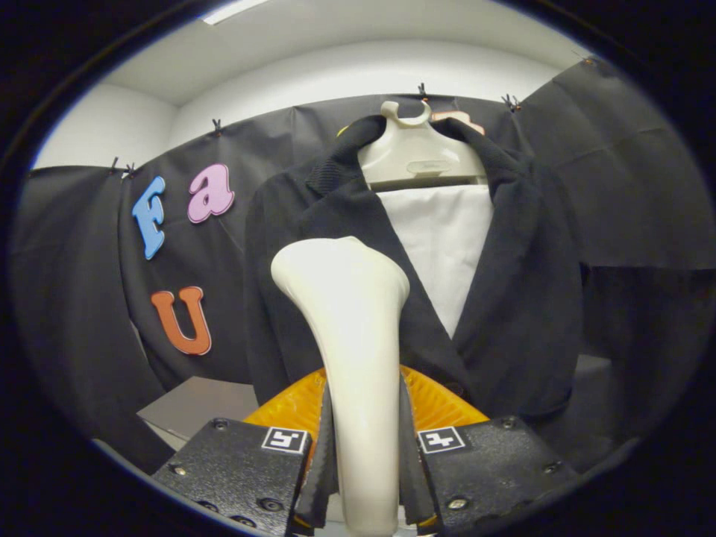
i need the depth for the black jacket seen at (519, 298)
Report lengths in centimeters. 18
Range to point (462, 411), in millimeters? 78
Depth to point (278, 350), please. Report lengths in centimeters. 20
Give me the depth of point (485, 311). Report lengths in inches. 7
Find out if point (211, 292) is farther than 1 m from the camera No
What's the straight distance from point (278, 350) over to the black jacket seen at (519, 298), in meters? 0.22
